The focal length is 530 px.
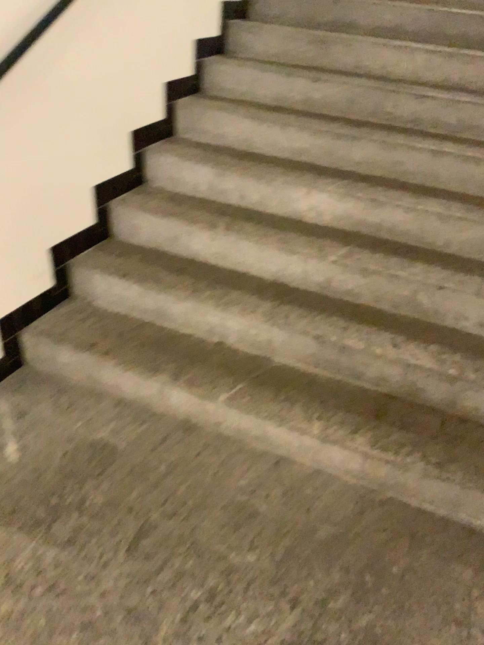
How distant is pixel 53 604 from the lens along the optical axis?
1.33 meters

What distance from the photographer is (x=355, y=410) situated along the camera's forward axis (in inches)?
70.9

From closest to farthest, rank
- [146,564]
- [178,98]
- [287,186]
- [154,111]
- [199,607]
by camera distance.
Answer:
1. [199,607]
2. [146,564]
3. [287,186]
4. [154,111]
5. [178,98]

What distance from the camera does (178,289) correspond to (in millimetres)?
2082

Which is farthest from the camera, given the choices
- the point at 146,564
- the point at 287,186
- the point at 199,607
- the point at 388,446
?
the point at 287,186

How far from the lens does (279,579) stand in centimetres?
143

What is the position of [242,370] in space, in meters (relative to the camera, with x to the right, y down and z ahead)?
(0.00, 0.20, 1.93)

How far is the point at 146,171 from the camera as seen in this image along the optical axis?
250cm

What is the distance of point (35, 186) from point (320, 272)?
1096 mm

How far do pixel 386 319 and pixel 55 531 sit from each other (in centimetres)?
132

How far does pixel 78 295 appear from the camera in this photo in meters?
2.19

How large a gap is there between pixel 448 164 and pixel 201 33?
4.86ft

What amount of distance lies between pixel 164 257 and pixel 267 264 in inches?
17.9

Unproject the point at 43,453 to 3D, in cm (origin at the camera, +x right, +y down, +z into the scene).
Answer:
(-65, 45, 174)

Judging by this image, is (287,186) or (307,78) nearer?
(287,186)

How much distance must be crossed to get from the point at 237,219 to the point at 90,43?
2.85ft

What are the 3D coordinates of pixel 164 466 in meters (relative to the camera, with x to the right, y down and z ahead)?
(-0.25, 0.49, 1.73)

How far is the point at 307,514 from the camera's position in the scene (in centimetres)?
162

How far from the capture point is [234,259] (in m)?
2.19

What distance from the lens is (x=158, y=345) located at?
6.64ft

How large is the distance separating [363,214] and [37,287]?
4.35 feet

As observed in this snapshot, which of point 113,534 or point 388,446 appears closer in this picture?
point 113,534
